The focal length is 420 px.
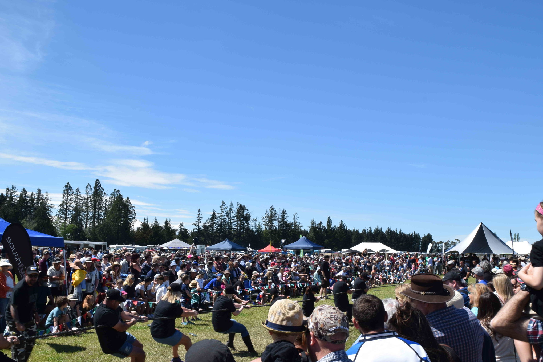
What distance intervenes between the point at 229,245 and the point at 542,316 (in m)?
32.9

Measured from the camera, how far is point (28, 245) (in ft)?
32.0

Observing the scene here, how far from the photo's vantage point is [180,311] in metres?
7.22

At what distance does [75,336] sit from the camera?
10191 mm

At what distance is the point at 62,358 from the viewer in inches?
317

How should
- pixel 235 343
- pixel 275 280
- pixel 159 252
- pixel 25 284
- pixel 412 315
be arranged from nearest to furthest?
1. pixel 412 315
2. pixel 25 284
3. pixel 235 343
4. pixel 275 280
5. pixel 159 252

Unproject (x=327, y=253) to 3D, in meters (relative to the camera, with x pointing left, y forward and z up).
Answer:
(-6.10, 45.31, -7.97)

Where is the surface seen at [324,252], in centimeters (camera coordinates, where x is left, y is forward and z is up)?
(-719, 5605, -968)

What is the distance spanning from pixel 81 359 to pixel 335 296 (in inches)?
234

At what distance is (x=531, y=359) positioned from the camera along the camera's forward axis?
8.60 feet

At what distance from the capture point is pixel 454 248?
21967 mm

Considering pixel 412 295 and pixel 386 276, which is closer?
pixel 412 295

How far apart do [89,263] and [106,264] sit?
3865 millimetres

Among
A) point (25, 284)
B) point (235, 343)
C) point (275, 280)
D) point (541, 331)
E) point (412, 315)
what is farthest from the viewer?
point (275, 280)

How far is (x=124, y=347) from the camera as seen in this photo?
666cm

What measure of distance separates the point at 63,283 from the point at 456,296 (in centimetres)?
1187

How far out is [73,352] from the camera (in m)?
8.60

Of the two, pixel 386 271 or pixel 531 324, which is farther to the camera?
pixel 386 271

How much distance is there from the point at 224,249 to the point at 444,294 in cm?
3118

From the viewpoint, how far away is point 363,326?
8.54 ft

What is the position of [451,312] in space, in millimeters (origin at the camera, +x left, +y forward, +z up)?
(-1396, 3170, -1023)

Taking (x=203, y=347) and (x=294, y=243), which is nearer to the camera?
(x=203, y=347)

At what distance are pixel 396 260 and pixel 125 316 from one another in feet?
115
